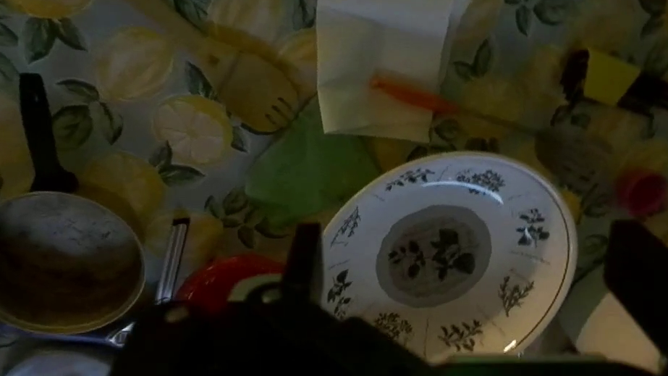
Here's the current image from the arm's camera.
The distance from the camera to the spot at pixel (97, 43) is 50.8 centimeters.
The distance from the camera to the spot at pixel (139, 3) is 49.4 centimeters.
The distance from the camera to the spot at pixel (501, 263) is 67.4 centimeters.
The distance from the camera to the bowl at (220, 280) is 58.7 centimeters.
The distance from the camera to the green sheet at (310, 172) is 58.4 centimeters.
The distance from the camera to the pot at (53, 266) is 60.4 centimeters.
